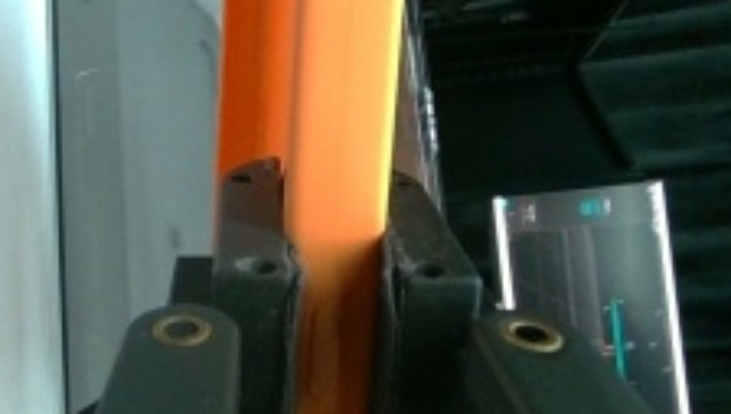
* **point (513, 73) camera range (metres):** 1.80
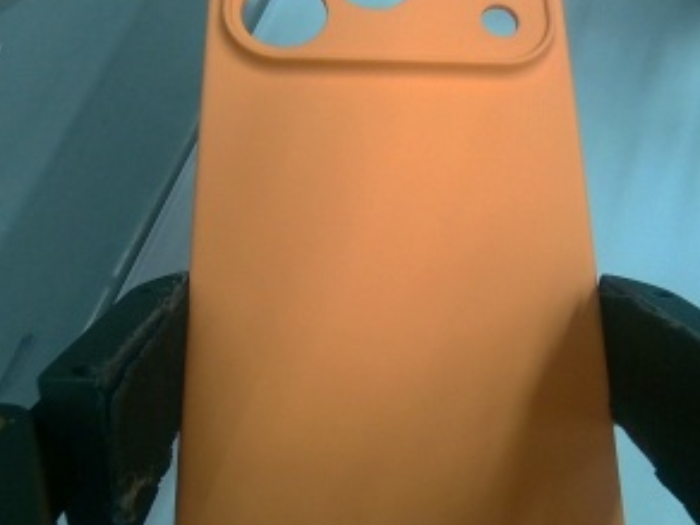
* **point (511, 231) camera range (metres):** 0.09
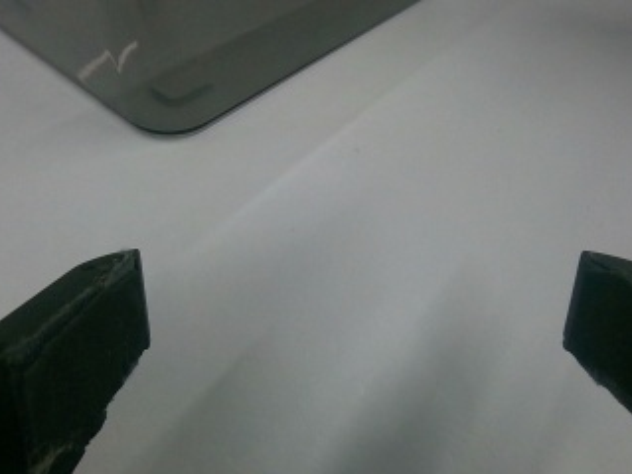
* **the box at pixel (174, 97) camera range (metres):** 0.19
